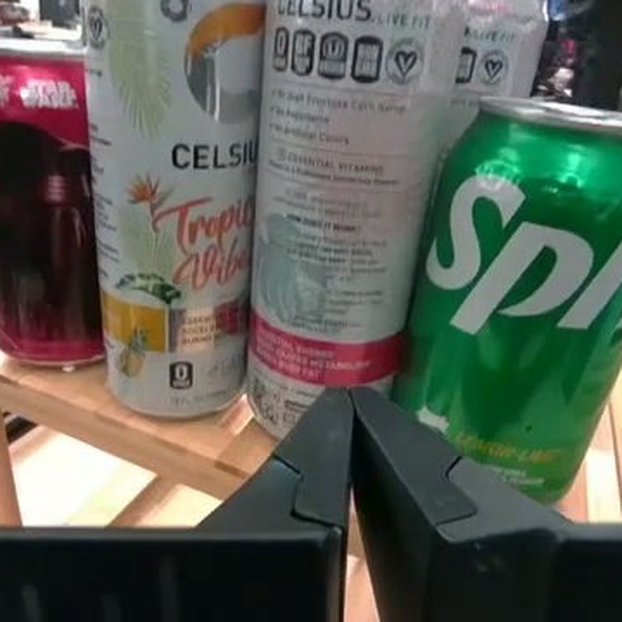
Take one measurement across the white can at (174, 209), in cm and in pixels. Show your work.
Actual span ~ 5.1 cm
Opposite edges: (95, 209), (253, 209)
Span in the image = 253 - 95 = 158 px
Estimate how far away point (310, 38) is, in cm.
14.3
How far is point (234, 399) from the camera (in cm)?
22.0
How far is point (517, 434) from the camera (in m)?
0.166
